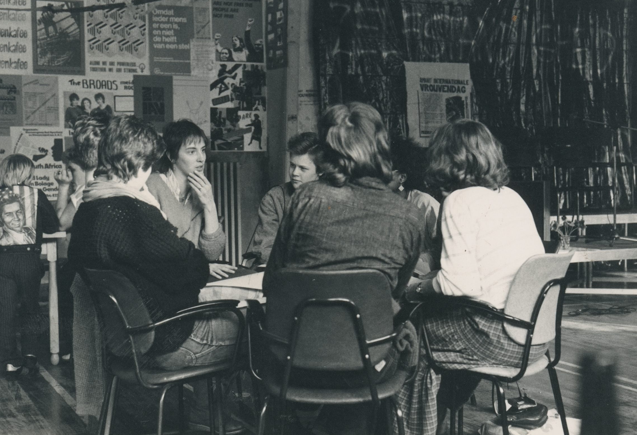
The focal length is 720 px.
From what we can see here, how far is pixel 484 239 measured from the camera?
2.26 metres

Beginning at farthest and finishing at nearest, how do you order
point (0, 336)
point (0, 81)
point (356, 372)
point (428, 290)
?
point (0, 81)
point (0, 336)
point (428, 290)
point (356, 372)

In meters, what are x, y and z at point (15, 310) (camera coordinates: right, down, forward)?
(-1.72, 0.53, 4.07)

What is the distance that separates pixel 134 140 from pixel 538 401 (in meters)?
2.18

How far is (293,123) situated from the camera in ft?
18.0

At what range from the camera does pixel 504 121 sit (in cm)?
644

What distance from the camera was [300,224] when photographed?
202 centimetres

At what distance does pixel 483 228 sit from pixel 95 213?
3.96ft

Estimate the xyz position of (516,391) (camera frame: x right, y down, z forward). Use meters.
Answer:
(0.95, 0.84, 3.44)

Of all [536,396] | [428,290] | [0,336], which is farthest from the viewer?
[0,336]

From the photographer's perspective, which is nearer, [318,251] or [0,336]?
[318,251]

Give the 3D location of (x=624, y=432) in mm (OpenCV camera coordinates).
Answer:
(1243, 875, 2904)

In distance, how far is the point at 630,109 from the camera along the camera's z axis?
715cm

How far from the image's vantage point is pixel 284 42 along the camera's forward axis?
18.7ft

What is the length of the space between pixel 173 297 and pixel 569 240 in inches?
119

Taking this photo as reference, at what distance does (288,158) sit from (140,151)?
331 centimetres

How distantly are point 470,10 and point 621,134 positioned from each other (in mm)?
2196

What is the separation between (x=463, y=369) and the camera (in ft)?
7.47

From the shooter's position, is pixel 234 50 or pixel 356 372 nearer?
pixel 356 372

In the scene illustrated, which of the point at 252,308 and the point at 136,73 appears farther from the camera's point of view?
the point at 136,73

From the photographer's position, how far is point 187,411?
10.2ft

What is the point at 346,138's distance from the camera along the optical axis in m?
2.08

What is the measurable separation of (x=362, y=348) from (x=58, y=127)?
4512 millimetres
